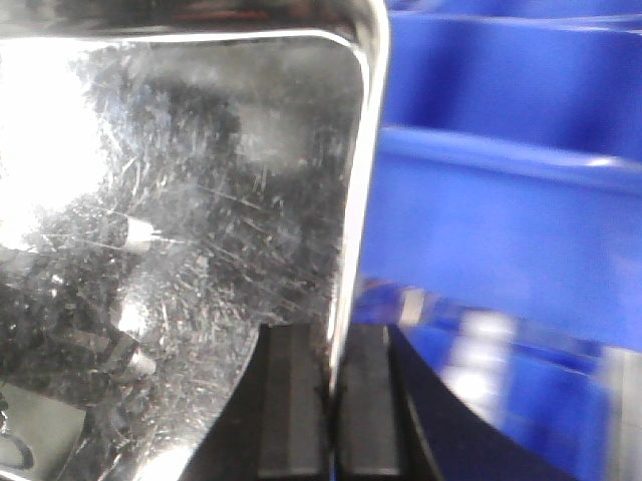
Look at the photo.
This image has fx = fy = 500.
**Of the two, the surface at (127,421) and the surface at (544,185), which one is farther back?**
The surface at (544,185).

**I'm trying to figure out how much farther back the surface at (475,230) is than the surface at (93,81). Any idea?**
18.8cm.

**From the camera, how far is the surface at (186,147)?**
16.8cm.

